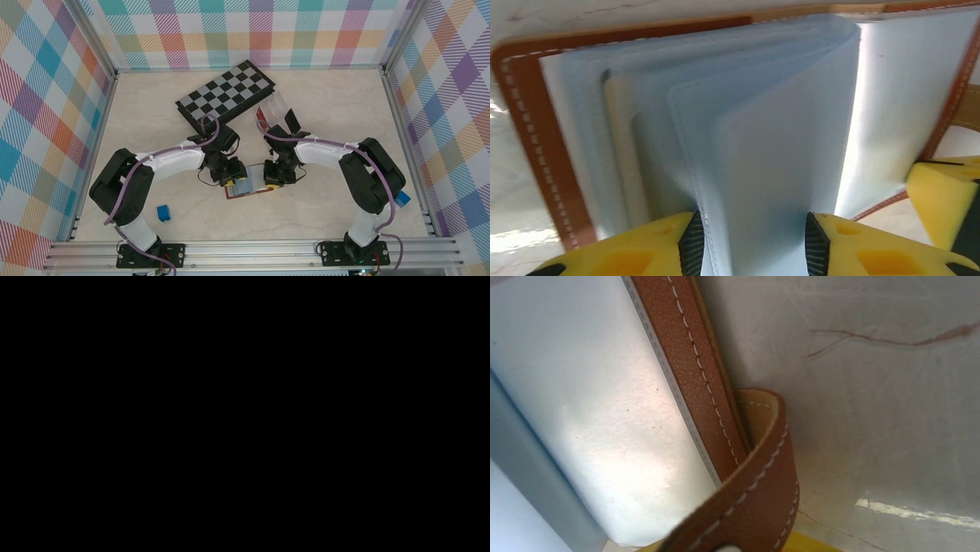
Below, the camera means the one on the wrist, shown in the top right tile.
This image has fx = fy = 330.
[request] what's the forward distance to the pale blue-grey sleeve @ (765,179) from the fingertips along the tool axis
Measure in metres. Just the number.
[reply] 0.007
